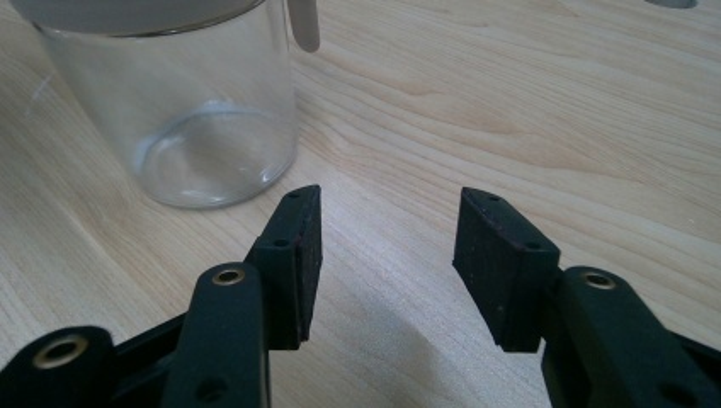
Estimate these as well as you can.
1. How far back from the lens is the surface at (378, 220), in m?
It's about 0.154 m away.
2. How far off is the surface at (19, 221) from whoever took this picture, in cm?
It's about 14.8 cm away.
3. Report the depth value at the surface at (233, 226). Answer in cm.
That's 15.0 cm.
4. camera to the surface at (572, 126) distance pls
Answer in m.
0.196 m or so.
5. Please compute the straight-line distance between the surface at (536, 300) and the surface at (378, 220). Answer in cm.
About 8.6 cm, straight-line.
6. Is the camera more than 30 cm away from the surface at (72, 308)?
No.
